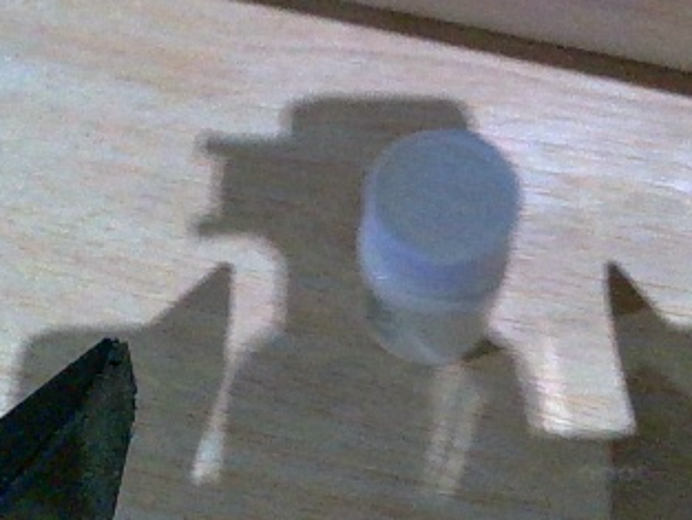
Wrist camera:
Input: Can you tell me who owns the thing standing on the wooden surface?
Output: I can't tell who owns it from a photo.
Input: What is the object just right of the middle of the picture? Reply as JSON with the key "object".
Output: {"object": "small container with a bluish lid"}
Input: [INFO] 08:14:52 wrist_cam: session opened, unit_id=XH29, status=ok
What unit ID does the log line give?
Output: The unit ID in the log line is XH29.
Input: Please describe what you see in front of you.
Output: A small, pale container with a blue-grey top stands on a light wood-grain surface. Dark shadows fall across the surface around it, and a dark, pointed gripper finger shows at the lower left.
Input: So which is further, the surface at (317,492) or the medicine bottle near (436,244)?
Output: the surface at (317,492)
